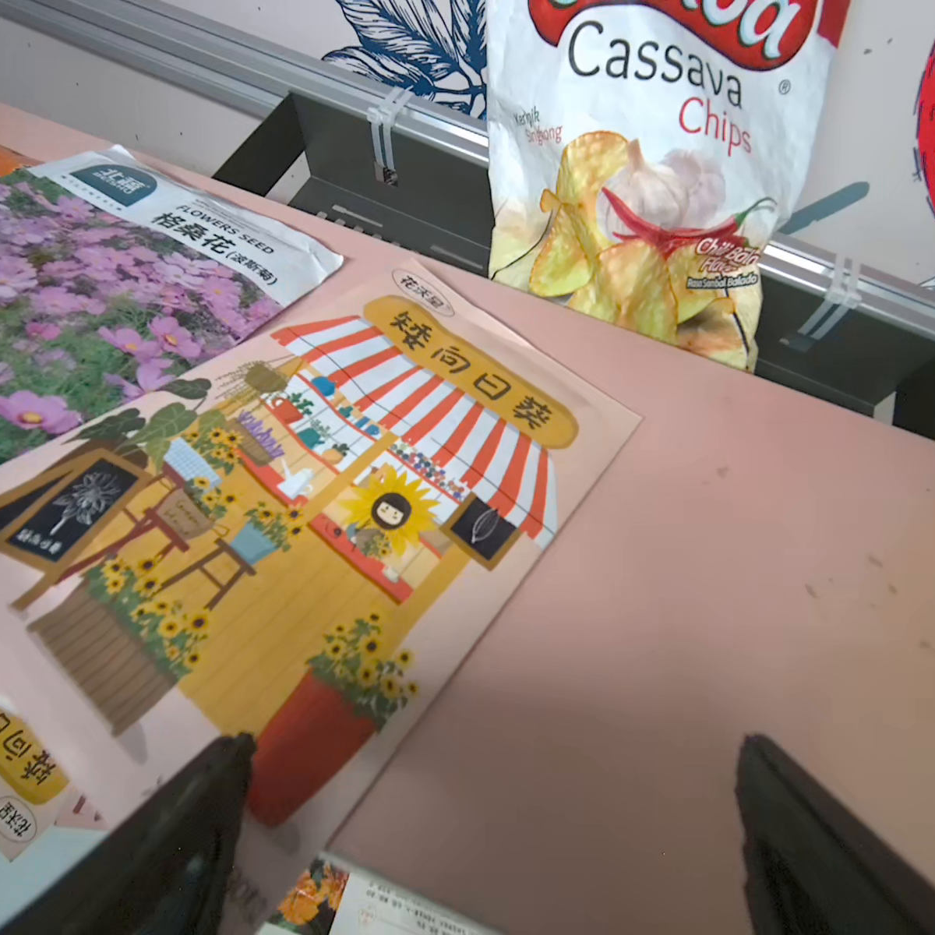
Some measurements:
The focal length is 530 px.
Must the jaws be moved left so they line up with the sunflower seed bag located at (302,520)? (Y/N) Y.
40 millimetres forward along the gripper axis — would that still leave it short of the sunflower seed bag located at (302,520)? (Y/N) Y.
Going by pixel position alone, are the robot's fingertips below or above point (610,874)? The robot's fingertips appear above point (610,874) in the camera image.
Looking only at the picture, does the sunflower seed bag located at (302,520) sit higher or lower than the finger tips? In the picture, the sunflower seed bag located at (302,520) appears higher than the finger tips.
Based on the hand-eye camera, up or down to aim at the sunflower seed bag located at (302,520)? It has to go up to point at the sunflower seed bag located at (302,520).
